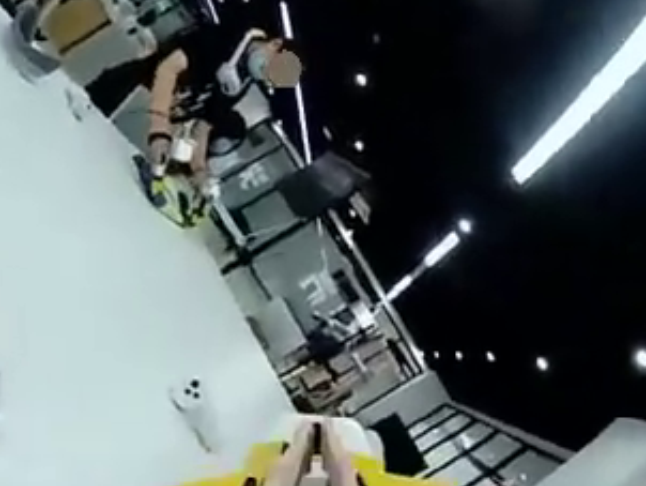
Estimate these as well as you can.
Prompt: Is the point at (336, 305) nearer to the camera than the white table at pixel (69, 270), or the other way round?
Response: The white table at pixel (69, 270).

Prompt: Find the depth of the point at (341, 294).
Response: 20 ft.

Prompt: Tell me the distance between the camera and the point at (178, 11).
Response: 17 ft.

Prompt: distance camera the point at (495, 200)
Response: 12 ft.

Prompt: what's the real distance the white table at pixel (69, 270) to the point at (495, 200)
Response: 12 ft.

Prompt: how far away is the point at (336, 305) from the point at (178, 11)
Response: 15 ft.

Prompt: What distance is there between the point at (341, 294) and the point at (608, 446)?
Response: 14 ft.

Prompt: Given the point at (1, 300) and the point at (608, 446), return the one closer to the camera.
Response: The point at (1, 300).

